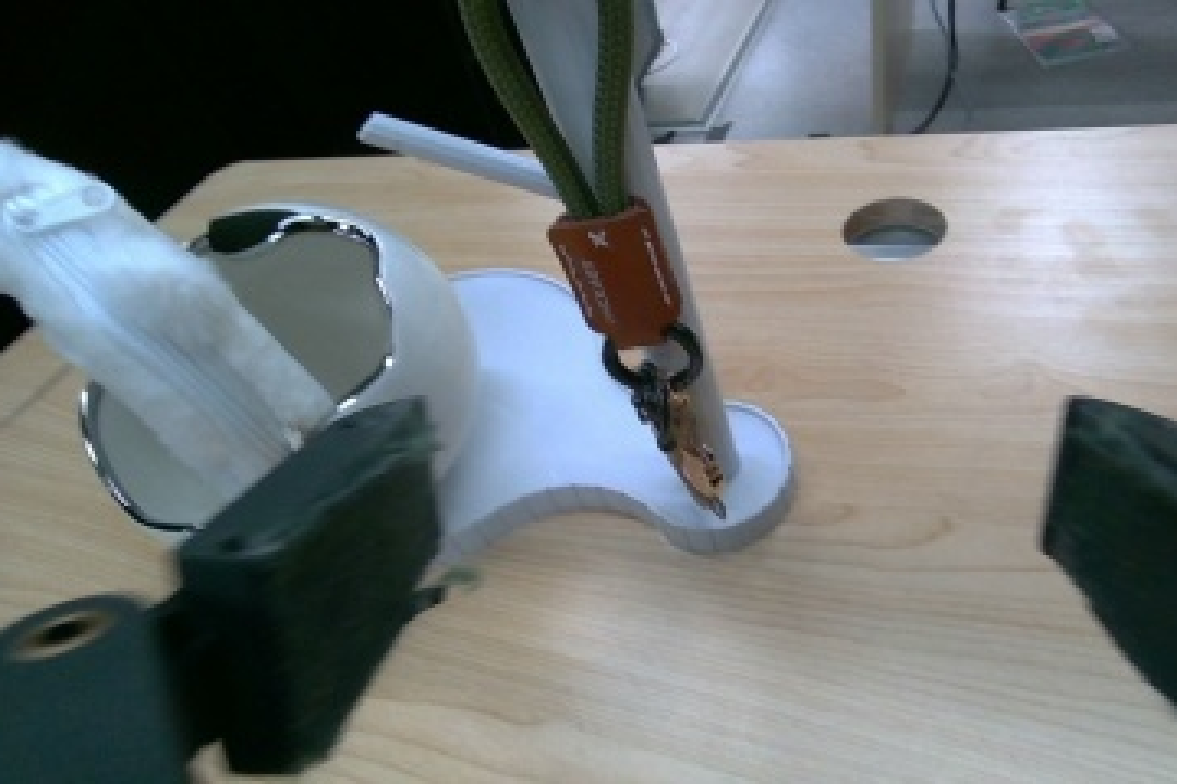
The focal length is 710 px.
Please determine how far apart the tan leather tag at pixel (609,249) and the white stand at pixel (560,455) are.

Estimated: 138 mm.

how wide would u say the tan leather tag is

That'd be about 24 mm.

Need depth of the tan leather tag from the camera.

It's 164 mm away.

